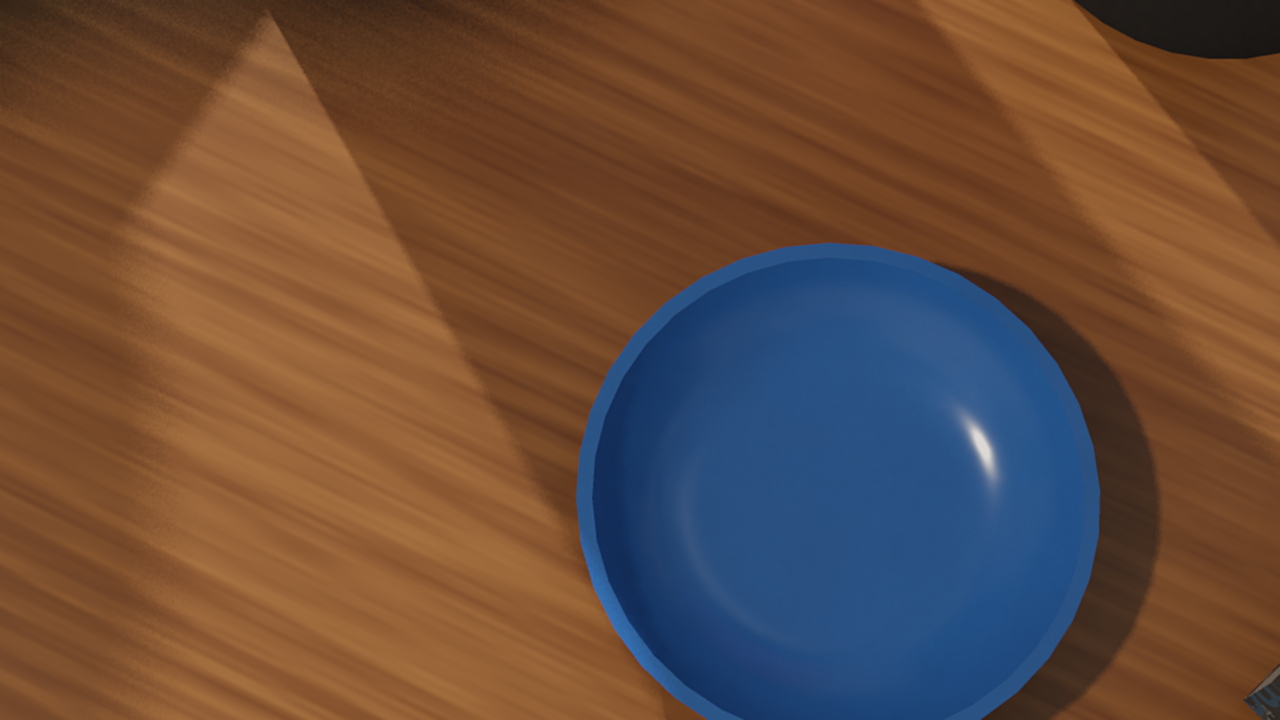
**Question:** In the actual world, the bowl at (838, 492) is how far from point (776, 351)?
**Answer:** The bowl at (838, 492) and point (776, 351) sit about 3.0 centimeters from each other.

**Question:** I want to know how far the bowl at (838, 492) is from the camera.
**Answer:** The camera sees the bowl at (838, 492) at a depth of 58.0 centimeters.

**Question:** Could you tell me how far apart point (1206, 187) and point (1198, 14) really are?
**Answer:** The 3D distance between point (1206, 187) and point (1198, 14) comes to 3.7 centimeters.

**Question:** Estimate the distance between the camera and point (776, 351).
**Answer:** Point (776, 351) has a depth from the camera of 58.5 centimeters.

**Question:** Tell me the distance from the camera to point (1206, 187).
**Answer:** From the look of it, point (1206, 187) is 60.2 centimeters from the camera.

**Question:** Camera distance of point (1198, 14)?
**Answer:** Measured from the camera, point (1198, 14) is 58.8 centimeters away.

